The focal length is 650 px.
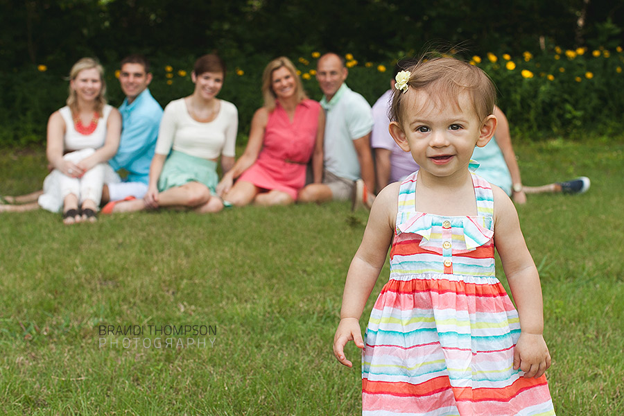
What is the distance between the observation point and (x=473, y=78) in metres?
1.65

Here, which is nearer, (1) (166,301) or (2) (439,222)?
(2) (439,222)

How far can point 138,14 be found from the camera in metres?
12.4

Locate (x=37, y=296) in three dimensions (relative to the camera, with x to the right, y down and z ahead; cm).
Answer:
(-143, 46, 338)

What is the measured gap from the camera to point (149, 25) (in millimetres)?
12508

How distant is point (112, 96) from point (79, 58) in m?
2.52

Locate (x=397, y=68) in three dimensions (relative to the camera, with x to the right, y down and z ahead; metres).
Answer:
(0.58, -0.94, 4.40)

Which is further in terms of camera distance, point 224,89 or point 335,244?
point 224,89

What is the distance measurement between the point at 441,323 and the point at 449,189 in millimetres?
361

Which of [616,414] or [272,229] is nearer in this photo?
[616,414]

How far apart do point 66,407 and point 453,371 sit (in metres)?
1.51

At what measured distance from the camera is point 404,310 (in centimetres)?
172

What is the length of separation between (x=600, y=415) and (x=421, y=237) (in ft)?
3.79

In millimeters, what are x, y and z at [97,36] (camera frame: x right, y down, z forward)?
(-3893, -3113, 11789)

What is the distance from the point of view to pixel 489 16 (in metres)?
11.9

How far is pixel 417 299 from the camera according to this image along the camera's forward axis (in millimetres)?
1718

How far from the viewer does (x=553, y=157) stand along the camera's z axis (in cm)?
797

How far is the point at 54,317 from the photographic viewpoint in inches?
125

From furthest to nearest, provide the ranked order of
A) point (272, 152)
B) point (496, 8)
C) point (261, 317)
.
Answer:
point (496, 8), point (272, 152), point (261, 317)

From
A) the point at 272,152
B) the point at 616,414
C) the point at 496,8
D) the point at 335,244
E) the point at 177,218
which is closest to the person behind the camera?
the point at 616,414

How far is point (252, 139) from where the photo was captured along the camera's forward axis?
6.48 metres

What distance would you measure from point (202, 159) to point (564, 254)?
3.41 m

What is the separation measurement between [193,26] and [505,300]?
11699mm
